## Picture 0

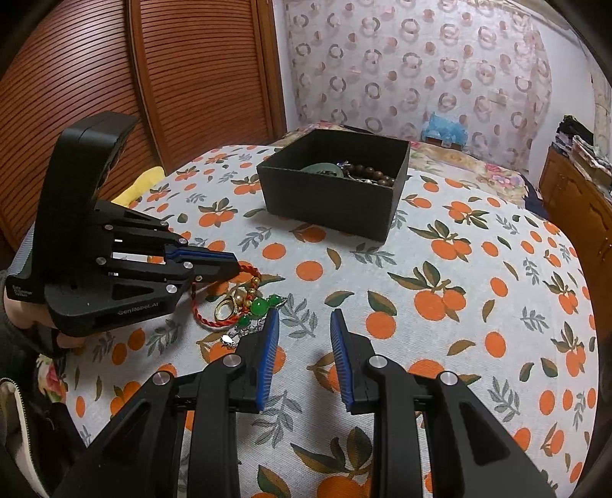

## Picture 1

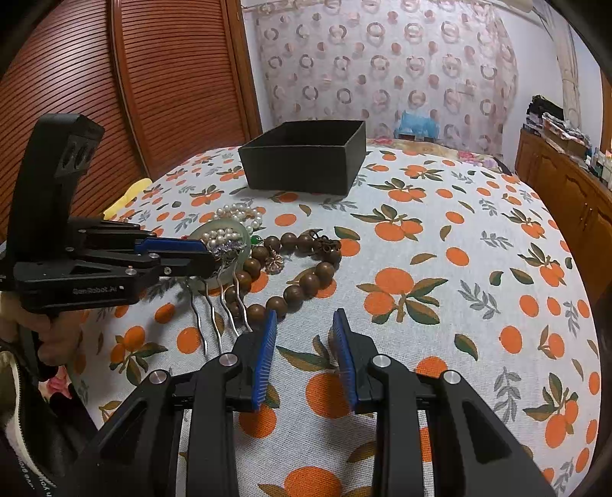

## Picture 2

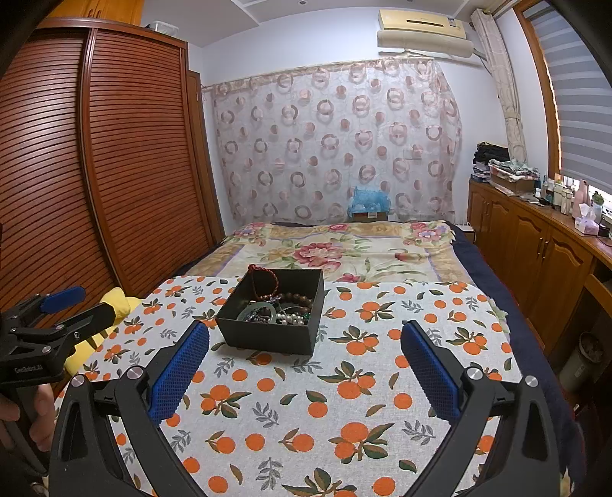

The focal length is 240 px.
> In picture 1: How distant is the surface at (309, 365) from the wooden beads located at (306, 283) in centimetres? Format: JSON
{"answer_cm": 5.5}
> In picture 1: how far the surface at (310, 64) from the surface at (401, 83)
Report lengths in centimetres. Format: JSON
{"answer_cm": 81.3}
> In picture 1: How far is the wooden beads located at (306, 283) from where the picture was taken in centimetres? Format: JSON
{"answer_cm": 15.6}
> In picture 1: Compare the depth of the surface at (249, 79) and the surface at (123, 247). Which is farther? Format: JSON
{"answer": "surface at (249, 79)"}
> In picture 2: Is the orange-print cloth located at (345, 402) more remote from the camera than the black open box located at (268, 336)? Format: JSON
{"answer": false}
